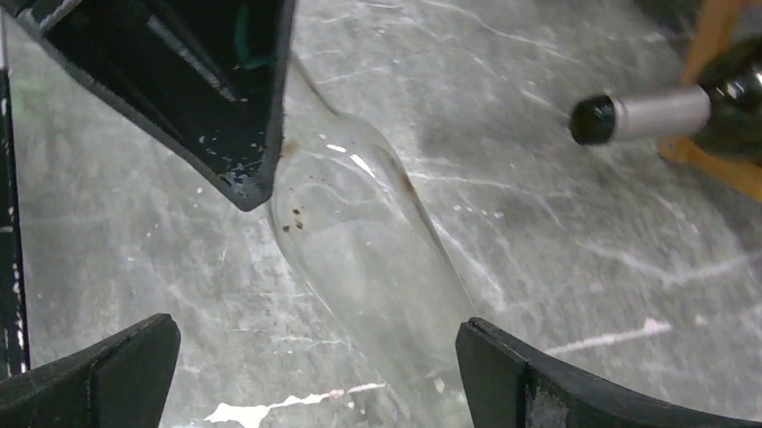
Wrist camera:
How far past the fingertips, in the pointing direction, is the rack at <737, 179>? Report lengths in mm.
Answer:
169
Is the rack at <737, 179> positioned to the left or right of the gripper in this frame?
Answer:
right
